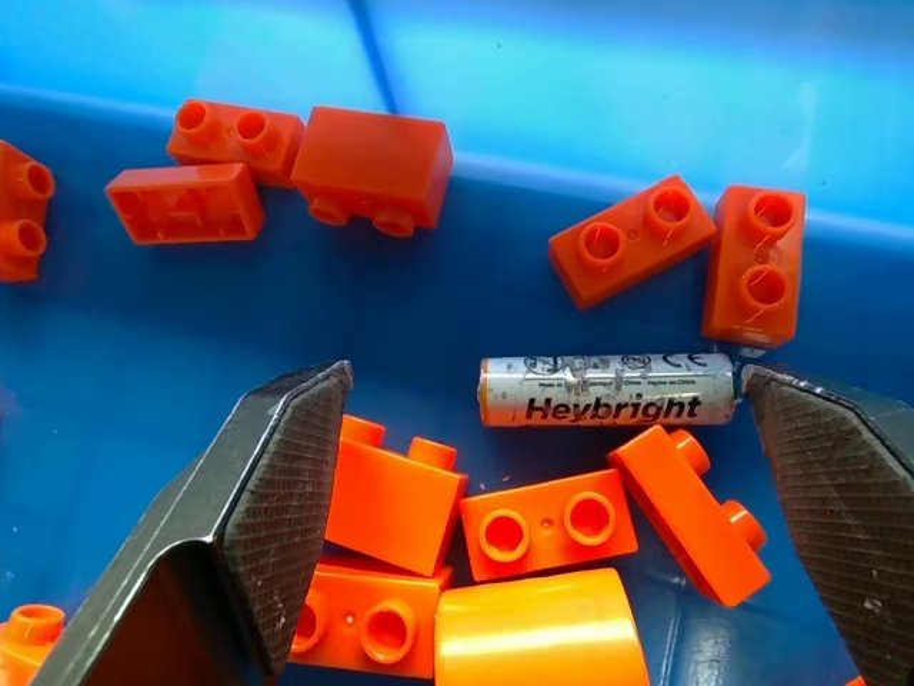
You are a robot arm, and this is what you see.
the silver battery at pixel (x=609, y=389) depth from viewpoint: 116 mm
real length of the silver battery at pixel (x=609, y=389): 52 mm
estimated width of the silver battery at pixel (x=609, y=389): 14 mm
